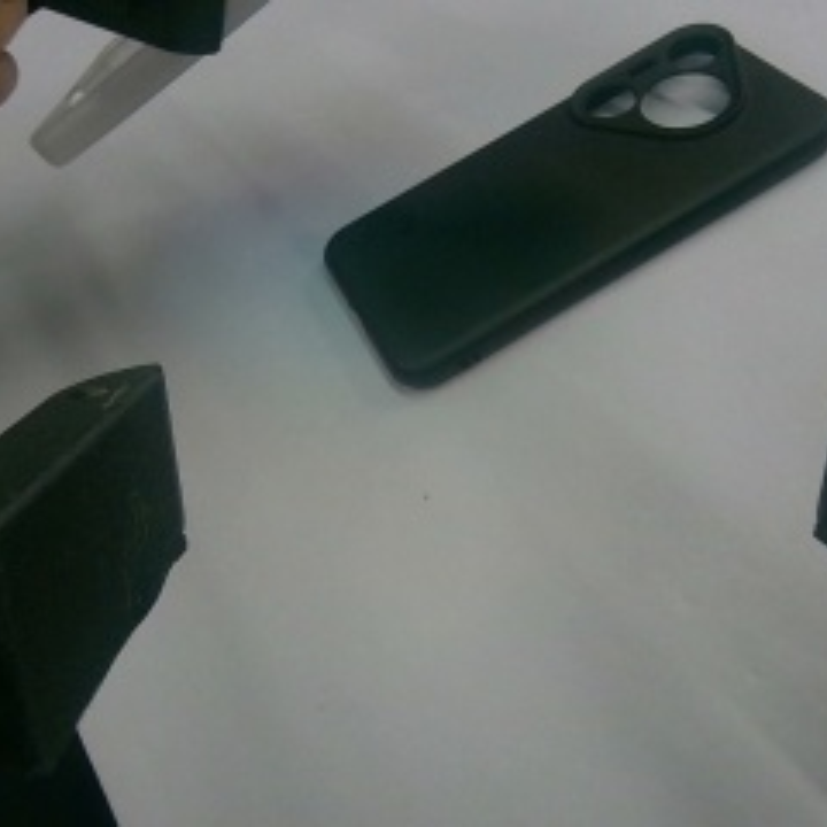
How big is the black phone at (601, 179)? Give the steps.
True size: about 16.2 cm
Opposite edges: (362, 323), (782, 72)
Size in pixels = sqrt((782 - 362)^2 + (323 - 72)^2) = 489 px
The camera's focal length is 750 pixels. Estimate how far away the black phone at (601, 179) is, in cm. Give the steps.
Distance from the camera = focal length * true size / size in pixels = 750 * 16.2 / 489 = 24.8 cm
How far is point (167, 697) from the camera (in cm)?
20.2
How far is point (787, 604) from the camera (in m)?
0.171
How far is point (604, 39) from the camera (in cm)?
29.8
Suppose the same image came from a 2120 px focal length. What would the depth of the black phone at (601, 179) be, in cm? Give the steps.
Distance from the camera = focal length * true size / size in pixels = 2120 * 16.2 / 489 = 70.2 cm
